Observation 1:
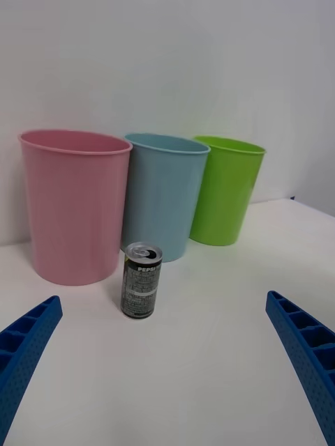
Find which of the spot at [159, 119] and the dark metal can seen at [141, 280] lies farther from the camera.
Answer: spot at [159, 119]
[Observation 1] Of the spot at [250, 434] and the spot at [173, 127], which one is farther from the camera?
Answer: spot at [173, 127]
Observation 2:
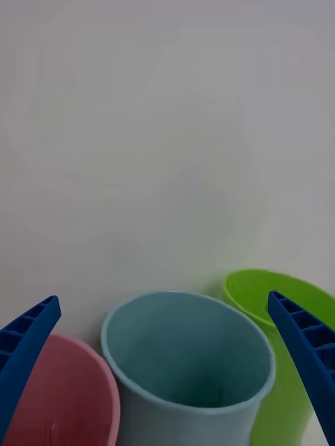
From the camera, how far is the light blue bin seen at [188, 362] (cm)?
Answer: 34.3
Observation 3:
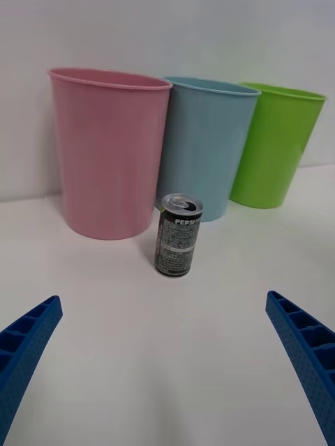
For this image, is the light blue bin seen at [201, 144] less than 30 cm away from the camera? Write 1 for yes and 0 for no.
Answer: 0
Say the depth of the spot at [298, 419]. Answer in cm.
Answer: 23.5
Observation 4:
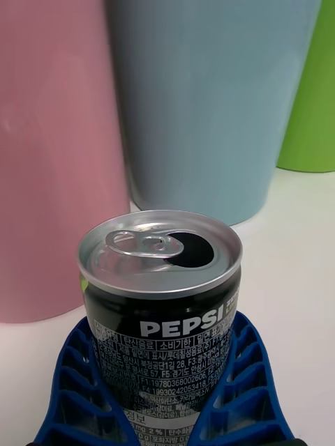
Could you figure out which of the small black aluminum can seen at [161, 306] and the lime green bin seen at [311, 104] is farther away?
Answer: lime green bin
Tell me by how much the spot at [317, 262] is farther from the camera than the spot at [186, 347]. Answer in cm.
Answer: 13.5
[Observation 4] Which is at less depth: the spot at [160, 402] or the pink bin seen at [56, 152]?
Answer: spot at [160, 402]
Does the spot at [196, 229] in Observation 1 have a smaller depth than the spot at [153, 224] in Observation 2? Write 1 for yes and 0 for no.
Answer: 0
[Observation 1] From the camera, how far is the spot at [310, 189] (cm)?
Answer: 109.9
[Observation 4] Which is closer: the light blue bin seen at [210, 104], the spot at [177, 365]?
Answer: spot at [177, 365]
